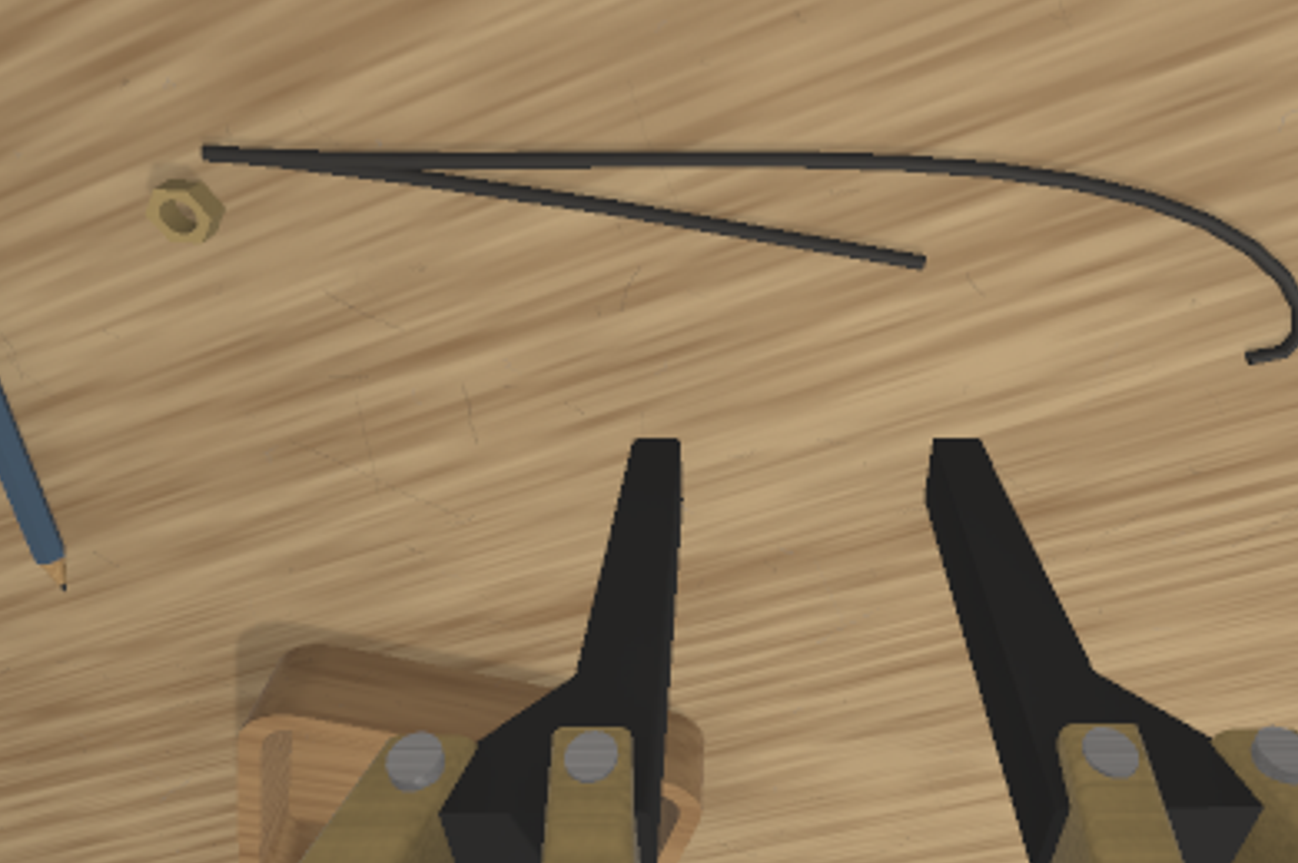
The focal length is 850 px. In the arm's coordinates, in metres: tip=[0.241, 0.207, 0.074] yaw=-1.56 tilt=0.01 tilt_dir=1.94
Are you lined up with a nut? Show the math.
Nut: pixel (174, 220)
Going straight down, the gripper lands at: (779, 205)
Error right in the picture: about -0.141 m
Error up in the picture: about -0.002 m
Picture right, in the arm's axes = (cos(yaw), sin(yaw)) = (cos(-1.56), sin(-1.56)) = (0.011, -1.000)
Picture up, in the arm's axes = (-sin(yaw), cos(yaw)) = (1.000, 0.011)
Move = error right * picture right + error up * picture up = -0.141 * (0.011, -1.000) + (-0.002) * (1.000, 0.011) = (-0.004, 0.141) m
New position = tip + move = (0.241, 0.207) + (-0.004, 0.141) = (0.237, 0.348) m
Length of the move = sqrt((-0.004)^2 + 0.141^2) = 0.141 m
Lined up (within 0.02 m)? 0.141 >= 0.02, so no
